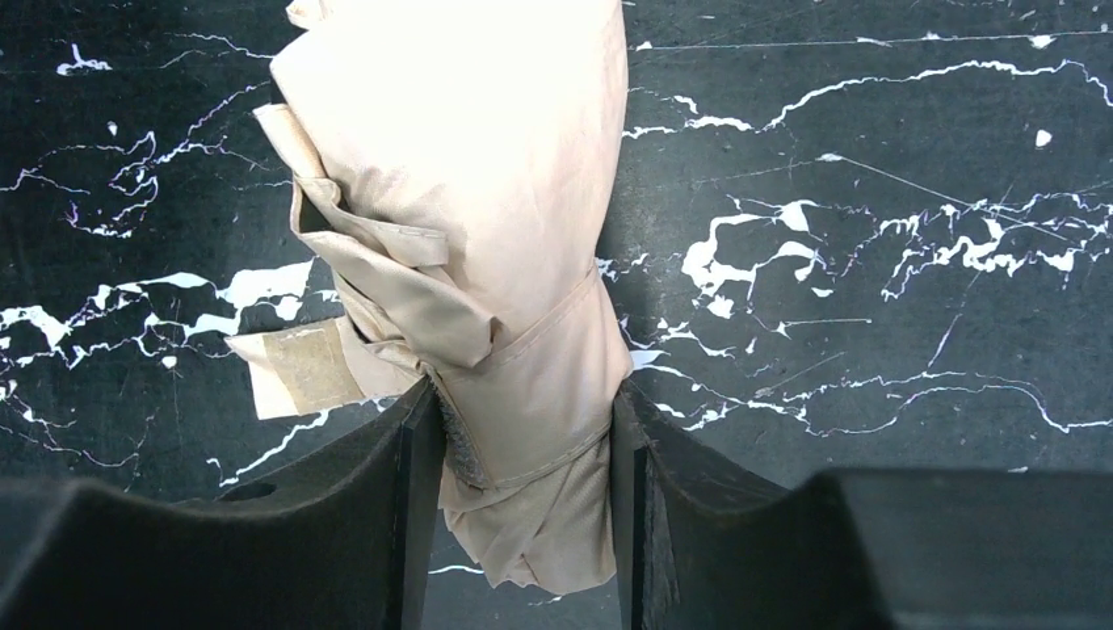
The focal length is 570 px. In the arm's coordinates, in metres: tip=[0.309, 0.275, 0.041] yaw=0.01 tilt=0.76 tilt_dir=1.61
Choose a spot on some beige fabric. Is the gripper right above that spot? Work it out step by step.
Beige fabric: pixel (442, 130)
Going straight down, the gripper lands at: (527, 388)
Error right in the image ≈ -0.013 m
Error up in the image ≈ 0.059 m
Image right, in the arm's axes = (cos(yaw), sin(yaw)) = (cos(0.01), sin(0.01)) = (1.000, 0.010)
Image up, in the arm's axes = (-sin(yaw), cos(yaw)) = (-0.010, 1.000)
Move = error right * image right + error up * image up = -0.013 * (1.000, 0.010) + 0.059 * (-0.010, 1.000) = (-0.014, 0.059) m
Goal = tip + move = (0.309, 0.275) + (-0.014, 0.059) = (0.295, 0.334) m
Distance to move = sqrt((-0.014)^2 + 0.059^2) = 0.061 m
Lined up (within 0.02 m)? 0.061 >= 0.02, so no
